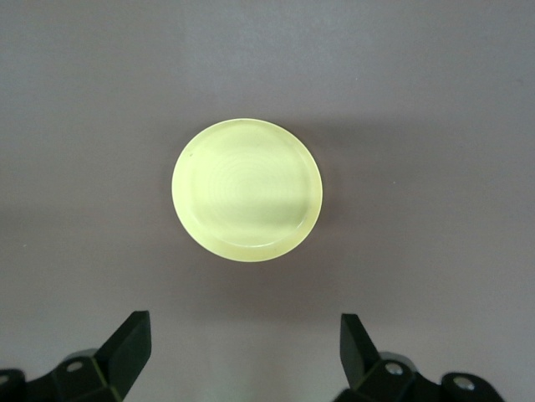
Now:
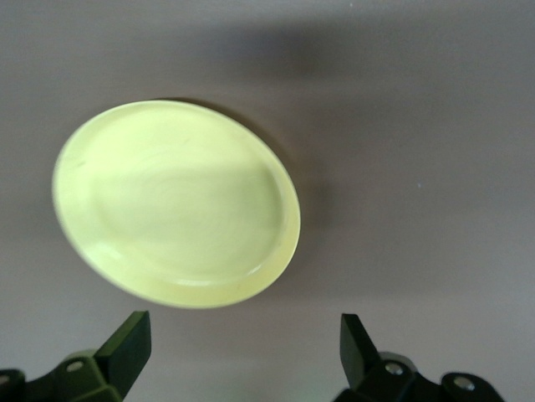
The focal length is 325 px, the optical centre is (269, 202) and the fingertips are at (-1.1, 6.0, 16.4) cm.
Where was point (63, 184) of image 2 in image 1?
[177, 167]
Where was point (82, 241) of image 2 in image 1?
[179, 209]
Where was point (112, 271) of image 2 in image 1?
[192, 231]
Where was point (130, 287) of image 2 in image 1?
[201, 244]
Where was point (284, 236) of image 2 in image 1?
[309, 212]
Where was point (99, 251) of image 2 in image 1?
[187, 217]
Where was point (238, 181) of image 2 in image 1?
[285, 172]
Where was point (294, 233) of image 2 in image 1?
[316, 210]
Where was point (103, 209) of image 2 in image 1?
[195, 187]
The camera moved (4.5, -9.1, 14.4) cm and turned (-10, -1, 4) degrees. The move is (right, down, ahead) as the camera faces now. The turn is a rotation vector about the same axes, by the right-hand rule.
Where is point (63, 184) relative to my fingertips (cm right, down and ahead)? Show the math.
Match in image 1: (177, 167)
Lens distortion: small
Without the rotation = (177, 167) rotated by (10, 1, -4) degrees = (176, 115)
Disparity in x = 176 − 63 = 113 px
Pixels from centre = 176 − 269 = -93 px
Depth = (focal length × move right − pixels from centre × move ahead) ÷ disparity = (325 × 4.5 − (-93) × 14.4) ÷ 113 = (1462.5 − (-1339.2)) ÷ 113 = 2801.7 ÷ 113 = 24.8 cm
Right of the camera ≈ -16.0 cm
Down from the camera ≈ -1.4 cm
From the fingertips = (right, down, depth) − fingertips = (-16.0, -1.4, 24.8) − (-1.1, 6.0, 16.4) = (-14.9, -7.4, 8.4) cm
Between the fingers? no
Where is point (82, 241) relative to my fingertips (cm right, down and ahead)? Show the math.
Match in image 1: (179, 209)
Lens distortion: small
Without the rotation = (179, 209) rotated by (10, 1, -4) degrees = (183, 158)
Disparity in x = 183 − 82 = 101 px
Pixels from centre = 183 − 269 = -86 px
Depth = (focal length × move right − pixels from centre × move ahead) ÷ disparity = (325 × 4.5 − (-86) × 14.4) ÷ 101 = (1462.5 − (-1238.4)) ÷ 101 = 2700.9 ÷ 101 = 26.7 cm
Right of the camera ≈ -15.6 cm
Down from the camera ≈ 3.3 cm
From the fingertips = (right, down, depth) − fingertips = (-15.6, 3.3, 26.7) − (-1.1, 6.0, 16.4) = (-14.5, -2.7, 10.3) cm
Between the fingers? no
